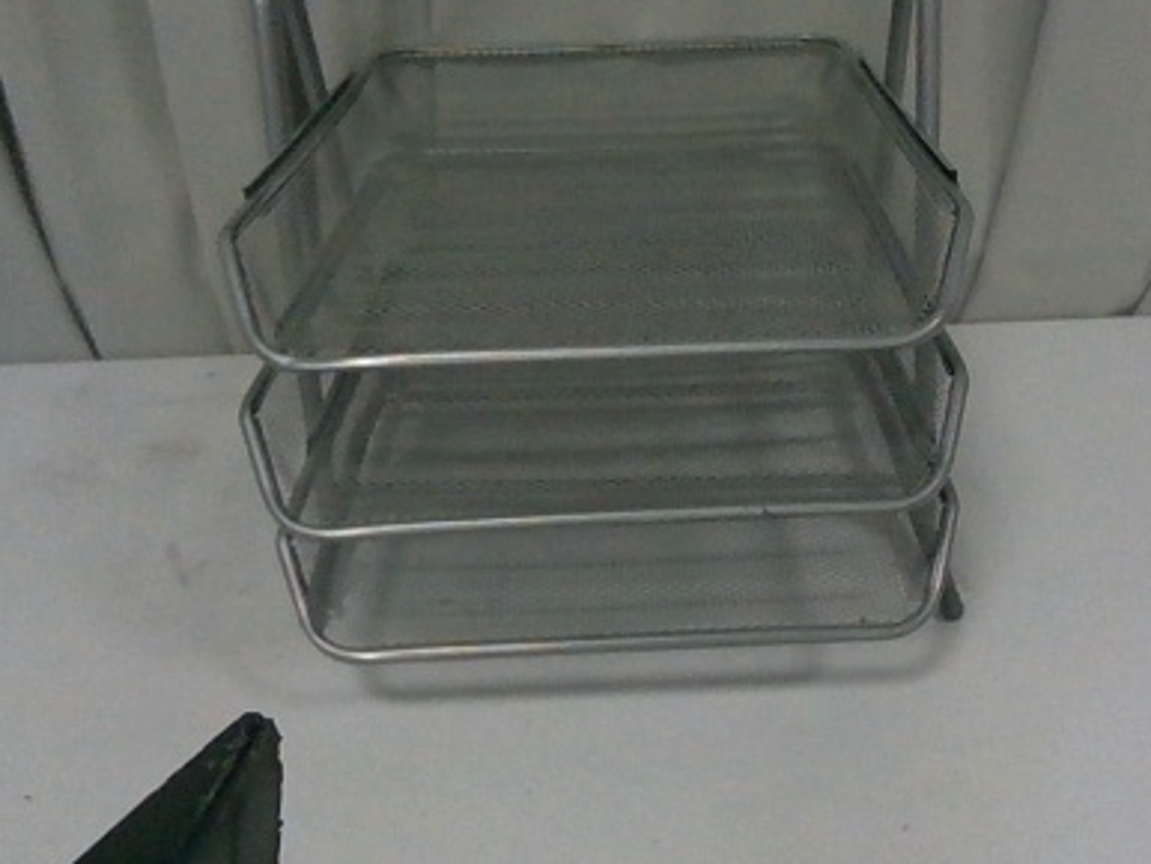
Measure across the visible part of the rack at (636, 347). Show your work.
Actual size ≈ 25.0 cm
Opposite edges: (236, 307), (957, 283)
Size in the image = sqrt((957 - 236)^2 + (307 - 283)^2) = 721 px
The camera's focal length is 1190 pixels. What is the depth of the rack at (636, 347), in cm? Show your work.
Depth = focal length * actual size / size in the image = 1190 * 25.0 / 721 = 41.3 cm
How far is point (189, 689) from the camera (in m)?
0.51
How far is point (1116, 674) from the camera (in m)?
0.51
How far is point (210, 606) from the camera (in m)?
0.56
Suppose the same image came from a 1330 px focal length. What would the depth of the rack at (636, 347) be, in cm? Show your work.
Depth = focal length * actual size / size in the image = 1330 * 25.0 / 721 = 46.1 cm
